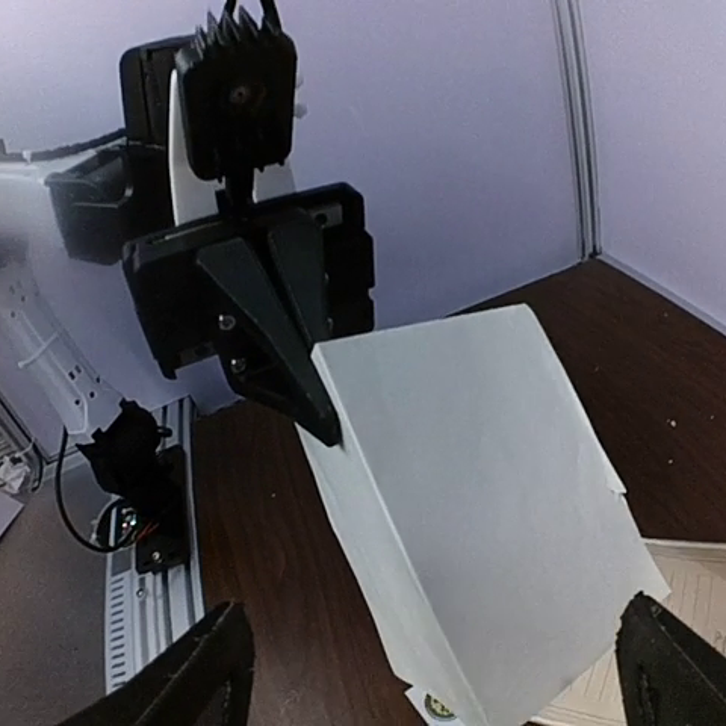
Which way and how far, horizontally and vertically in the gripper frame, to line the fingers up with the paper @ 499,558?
2.0 centimetres right, 2.7 centimetres down
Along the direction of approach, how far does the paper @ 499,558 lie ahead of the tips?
4.8 centimetres
